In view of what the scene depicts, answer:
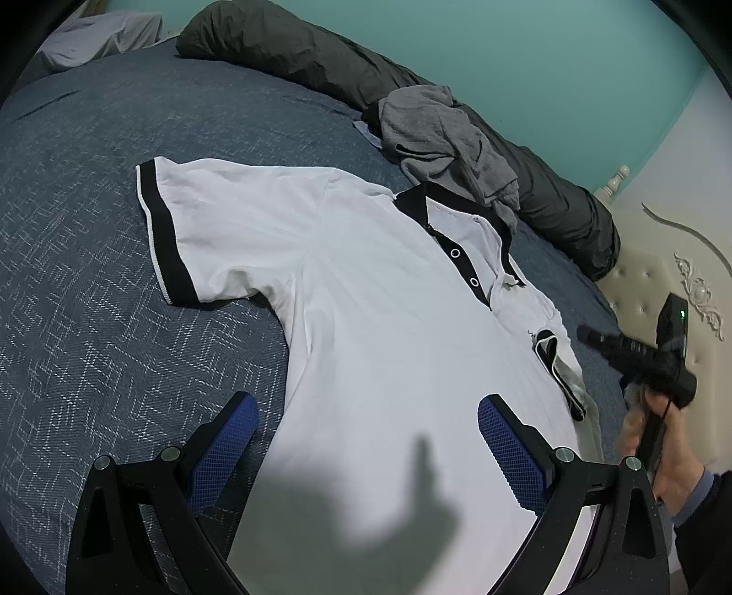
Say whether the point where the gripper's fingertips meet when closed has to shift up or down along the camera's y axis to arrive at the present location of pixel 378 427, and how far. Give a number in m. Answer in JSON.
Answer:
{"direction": "down", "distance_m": 0.032}

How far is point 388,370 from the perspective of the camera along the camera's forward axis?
180 millimetres

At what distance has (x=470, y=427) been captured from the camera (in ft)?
0.61

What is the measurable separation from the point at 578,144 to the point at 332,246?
1277mm

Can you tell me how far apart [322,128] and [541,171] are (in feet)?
2.75

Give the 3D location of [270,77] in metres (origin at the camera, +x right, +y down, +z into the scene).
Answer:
(-0.252, -0.606, 0.518)

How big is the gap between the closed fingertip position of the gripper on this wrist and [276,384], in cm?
5.0

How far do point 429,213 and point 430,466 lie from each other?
0.32 metres

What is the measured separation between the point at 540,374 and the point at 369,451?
0.848 ft

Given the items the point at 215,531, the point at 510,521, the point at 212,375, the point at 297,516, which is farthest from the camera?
the point at 510,521

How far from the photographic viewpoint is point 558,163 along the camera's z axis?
0.88m

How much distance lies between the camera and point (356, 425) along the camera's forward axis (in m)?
0.15

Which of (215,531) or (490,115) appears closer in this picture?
(215,531)

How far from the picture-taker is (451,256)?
32.8cm

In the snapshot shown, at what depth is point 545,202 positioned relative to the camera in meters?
0.77

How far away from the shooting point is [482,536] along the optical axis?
133 millimetres

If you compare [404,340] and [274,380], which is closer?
[274,380]

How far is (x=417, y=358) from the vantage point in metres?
0.20

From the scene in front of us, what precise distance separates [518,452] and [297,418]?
10.1 cm

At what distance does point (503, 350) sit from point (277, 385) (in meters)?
0.22

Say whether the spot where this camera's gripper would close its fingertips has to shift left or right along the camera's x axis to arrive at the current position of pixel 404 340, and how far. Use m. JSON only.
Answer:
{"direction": "right", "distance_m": 0.027}

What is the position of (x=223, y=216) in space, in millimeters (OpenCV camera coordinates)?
(-100, -65, 171)

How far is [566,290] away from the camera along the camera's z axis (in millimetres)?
631

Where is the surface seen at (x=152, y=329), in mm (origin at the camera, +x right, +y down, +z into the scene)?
(-115, 10, 119)

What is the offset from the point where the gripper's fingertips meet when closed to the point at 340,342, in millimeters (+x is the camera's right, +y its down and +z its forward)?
(-16, -15, 43)

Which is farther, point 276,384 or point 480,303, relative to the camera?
point 480,303

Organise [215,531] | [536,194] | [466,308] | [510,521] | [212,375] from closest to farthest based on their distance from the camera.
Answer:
[215,531] → [212,375] → [510,521] → [466,308] → [536,194]
